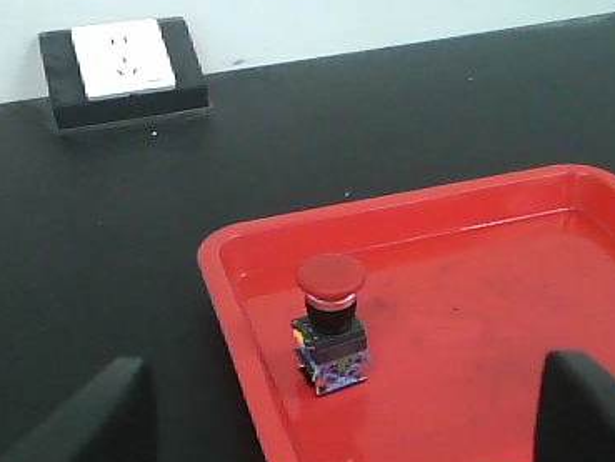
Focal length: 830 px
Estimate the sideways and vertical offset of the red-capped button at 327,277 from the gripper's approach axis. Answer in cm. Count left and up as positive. (+1.1, -13.3)
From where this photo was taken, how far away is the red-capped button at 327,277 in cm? 45.4
